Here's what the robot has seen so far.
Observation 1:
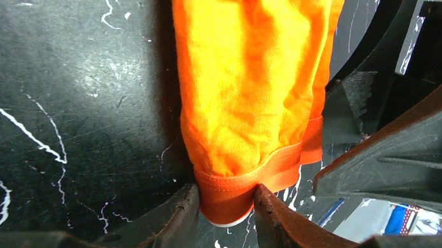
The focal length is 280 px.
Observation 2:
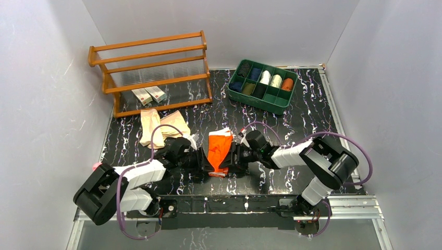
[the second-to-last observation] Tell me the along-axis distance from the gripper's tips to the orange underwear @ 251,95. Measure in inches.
0.5
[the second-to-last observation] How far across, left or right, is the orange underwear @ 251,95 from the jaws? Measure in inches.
right 0.5
